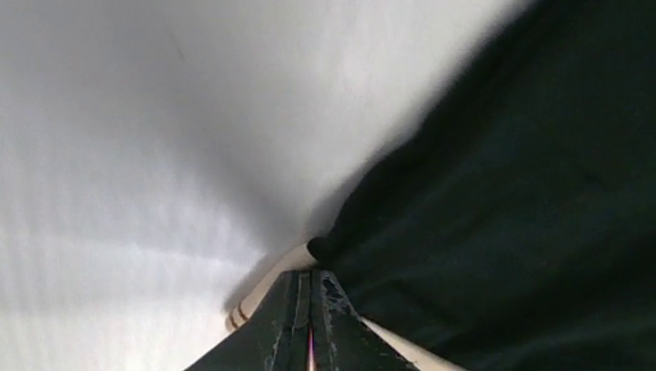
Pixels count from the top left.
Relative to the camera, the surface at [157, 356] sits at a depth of 16.8 centimetres.
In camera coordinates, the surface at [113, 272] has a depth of 14.5 centimetres.
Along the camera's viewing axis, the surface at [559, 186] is 15.4 centimetres out.
